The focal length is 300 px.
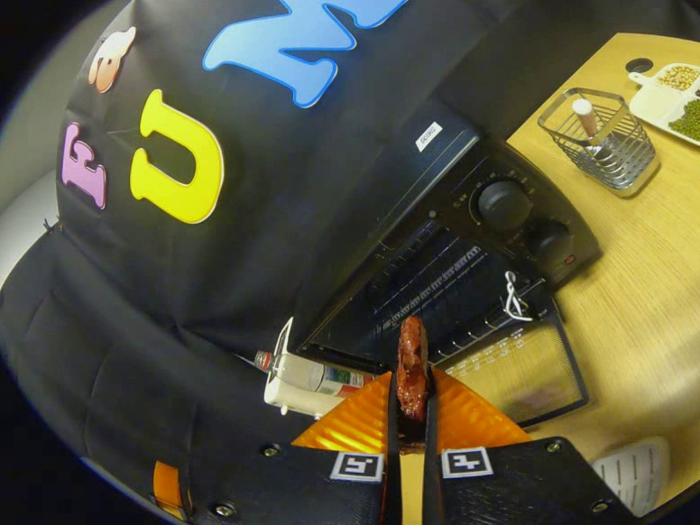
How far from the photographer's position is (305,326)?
30.6 centimetres

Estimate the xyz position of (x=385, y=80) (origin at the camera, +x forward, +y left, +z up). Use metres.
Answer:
(0.398, -0.044, 0.349)

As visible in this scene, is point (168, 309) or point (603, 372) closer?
point (603, 372)

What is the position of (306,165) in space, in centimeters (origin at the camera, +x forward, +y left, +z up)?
(53.5, 9.2, 21.2)

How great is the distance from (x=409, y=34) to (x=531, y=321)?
20.15 inches

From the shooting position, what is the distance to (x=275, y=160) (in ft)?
1.746

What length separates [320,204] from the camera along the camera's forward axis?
0.592 metres

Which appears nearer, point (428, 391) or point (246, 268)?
point (428, 391)

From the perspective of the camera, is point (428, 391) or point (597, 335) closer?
point (428, 391)

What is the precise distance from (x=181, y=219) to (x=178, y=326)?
0.525 m

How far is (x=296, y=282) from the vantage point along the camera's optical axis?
0.768 metres

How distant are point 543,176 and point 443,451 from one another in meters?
0.195

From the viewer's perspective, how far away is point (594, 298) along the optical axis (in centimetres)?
19.2

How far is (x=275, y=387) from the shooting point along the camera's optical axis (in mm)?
495

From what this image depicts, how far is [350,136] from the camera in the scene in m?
0.481

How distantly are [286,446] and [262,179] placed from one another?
583 mm

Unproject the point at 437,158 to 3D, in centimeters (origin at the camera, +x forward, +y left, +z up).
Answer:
(18.0, -5.8, 8.2)

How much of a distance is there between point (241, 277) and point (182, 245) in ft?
0.669

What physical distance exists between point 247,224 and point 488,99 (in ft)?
1.928

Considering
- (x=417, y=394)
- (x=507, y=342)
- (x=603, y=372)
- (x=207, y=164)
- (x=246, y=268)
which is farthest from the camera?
(x=246, y=268)

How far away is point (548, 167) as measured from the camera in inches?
12.13

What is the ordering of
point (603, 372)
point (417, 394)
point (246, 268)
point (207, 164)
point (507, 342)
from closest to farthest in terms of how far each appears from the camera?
point (417, 394), point (603, 372), point (507, 342), point (207, 164), point (246, 268)

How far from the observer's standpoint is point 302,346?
1.063ft
